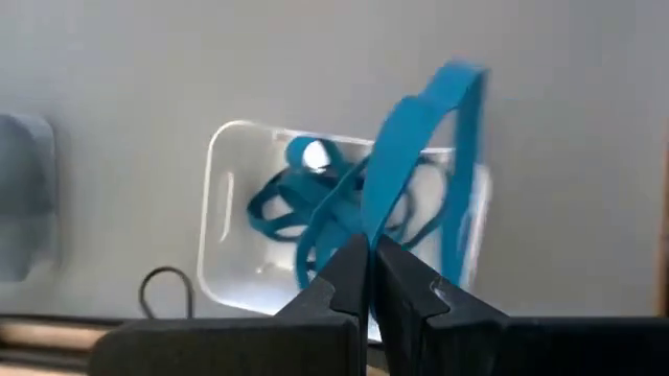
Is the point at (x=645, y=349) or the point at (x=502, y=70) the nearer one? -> The point at (x=645, y=349).
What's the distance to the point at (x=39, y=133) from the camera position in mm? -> About 359 mm.
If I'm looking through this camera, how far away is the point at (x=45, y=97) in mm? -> About 362 mm.
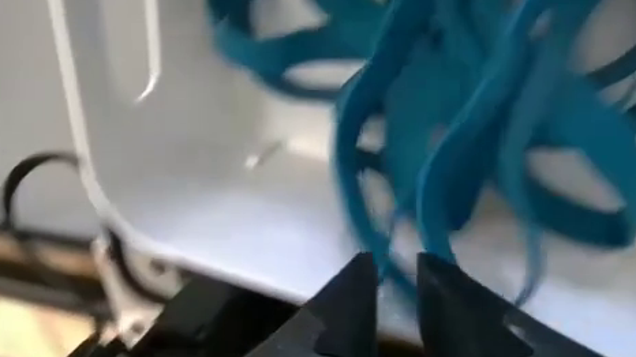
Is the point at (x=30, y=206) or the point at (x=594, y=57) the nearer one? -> The point at (x=594, y=57).
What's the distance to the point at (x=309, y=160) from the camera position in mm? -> About 199 mm.
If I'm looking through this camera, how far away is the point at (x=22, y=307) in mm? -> About 300 mm.
